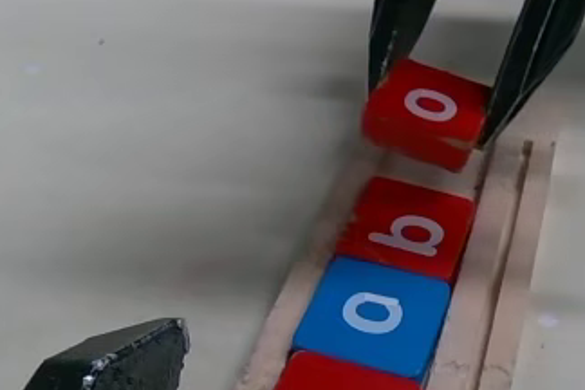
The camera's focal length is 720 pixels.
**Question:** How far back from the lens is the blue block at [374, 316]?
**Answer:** Roughly 17.4 centimeters.

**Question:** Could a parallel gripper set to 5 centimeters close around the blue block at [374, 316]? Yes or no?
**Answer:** Yes.

